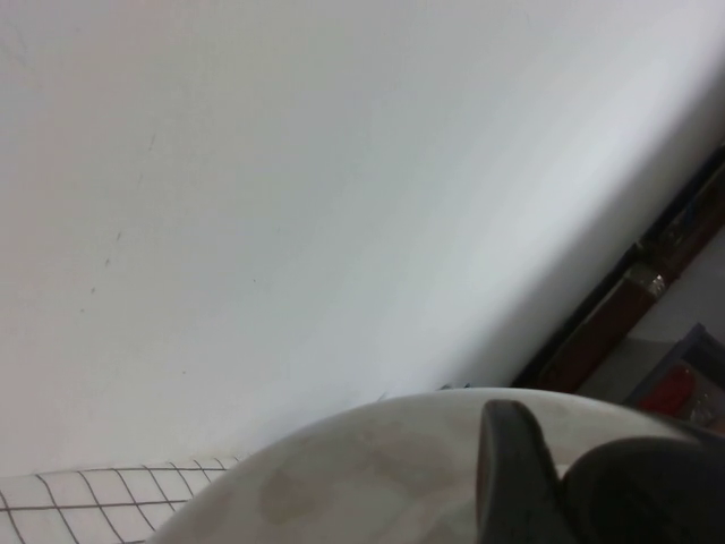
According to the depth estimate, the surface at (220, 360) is twenty-five inches from the camera.
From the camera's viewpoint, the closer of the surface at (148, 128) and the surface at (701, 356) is the surface at (148, 128).
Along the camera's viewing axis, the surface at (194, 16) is fourteen inches out.
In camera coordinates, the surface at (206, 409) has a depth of twenty-seven inches.
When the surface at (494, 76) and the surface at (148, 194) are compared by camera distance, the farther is the surface at (494, 76).
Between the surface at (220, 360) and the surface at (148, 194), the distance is ten inches.
